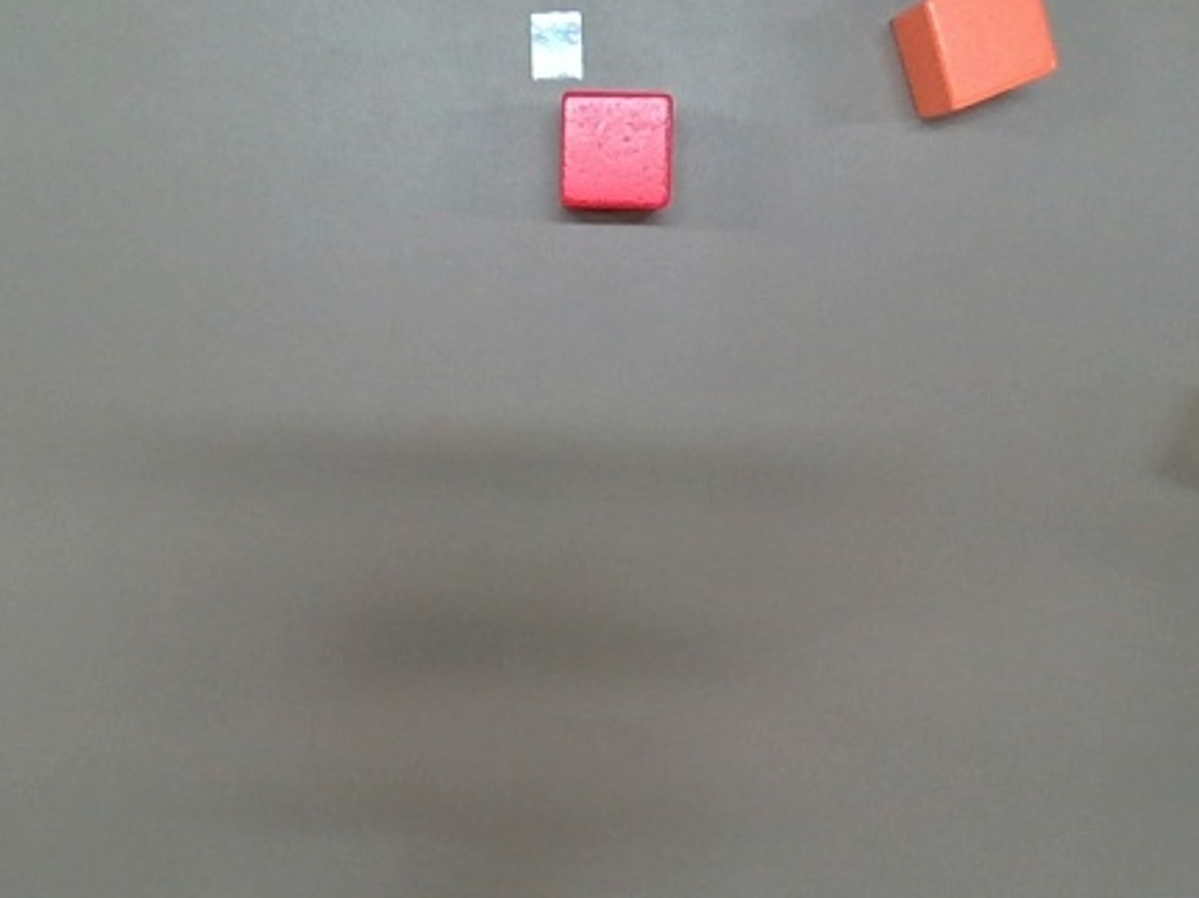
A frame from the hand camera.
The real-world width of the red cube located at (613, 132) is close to 4.8 cm.
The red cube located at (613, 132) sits 47.7 cm from the camera.
